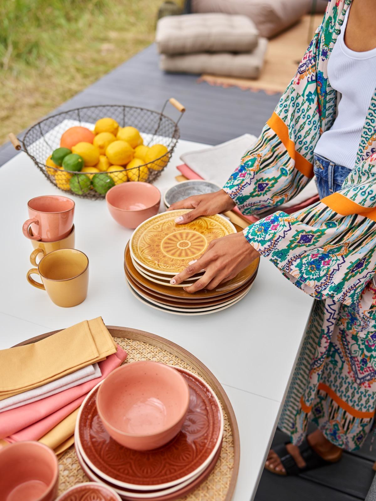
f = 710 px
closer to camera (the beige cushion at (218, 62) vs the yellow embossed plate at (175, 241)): The yellow embossed plate
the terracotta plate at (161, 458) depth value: 104 cm
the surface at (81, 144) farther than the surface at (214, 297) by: 26 cm
